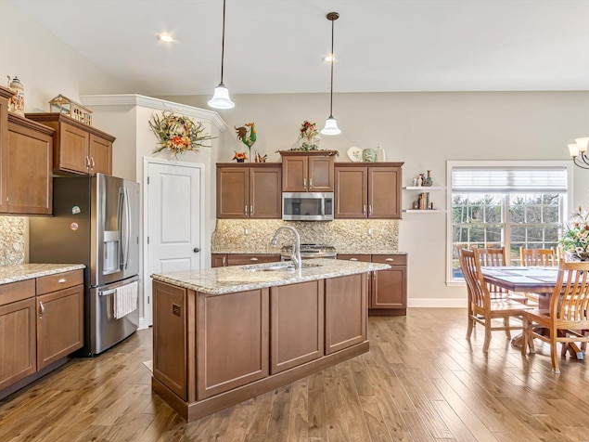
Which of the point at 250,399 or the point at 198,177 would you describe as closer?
the point at 250,399

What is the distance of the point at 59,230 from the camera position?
3.50 metres

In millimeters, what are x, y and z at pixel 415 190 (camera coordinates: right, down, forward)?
(1970, -493, 5725)

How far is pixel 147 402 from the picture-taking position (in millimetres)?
2602

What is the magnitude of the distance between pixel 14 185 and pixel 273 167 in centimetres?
322

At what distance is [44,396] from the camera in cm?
270

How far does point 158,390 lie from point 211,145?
3.50m

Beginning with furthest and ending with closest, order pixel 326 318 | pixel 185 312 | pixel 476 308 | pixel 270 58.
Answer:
pixel 270 58
pixel 476 308
pixel 326 318
pixel 185 312

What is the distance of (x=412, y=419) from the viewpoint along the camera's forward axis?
7.83ft

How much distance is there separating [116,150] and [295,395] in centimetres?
365

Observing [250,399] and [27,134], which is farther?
[27,134]

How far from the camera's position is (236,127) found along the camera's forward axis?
19.0ft

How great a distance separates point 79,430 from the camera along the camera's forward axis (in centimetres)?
225

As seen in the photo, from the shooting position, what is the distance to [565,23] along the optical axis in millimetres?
3718

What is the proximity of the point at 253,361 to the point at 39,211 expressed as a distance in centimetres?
248

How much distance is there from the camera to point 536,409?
98.0 inches

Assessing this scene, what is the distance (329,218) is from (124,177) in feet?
9.42

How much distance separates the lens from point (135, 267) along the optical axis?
4.16 metres

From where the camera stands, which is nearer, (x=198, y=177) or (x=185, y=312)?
(x=185, y=312)

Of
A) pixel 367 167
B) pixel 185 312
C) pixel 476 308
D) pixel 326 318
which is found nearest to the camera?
pixel 185 312

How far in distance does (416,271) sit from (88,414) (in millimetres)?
4771

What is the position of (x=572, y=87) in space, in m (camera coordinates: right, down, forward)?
(4.37, -2.09, 5.50)

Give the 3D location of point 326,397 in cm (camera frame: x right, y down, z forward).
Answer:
(25, 135, 267)
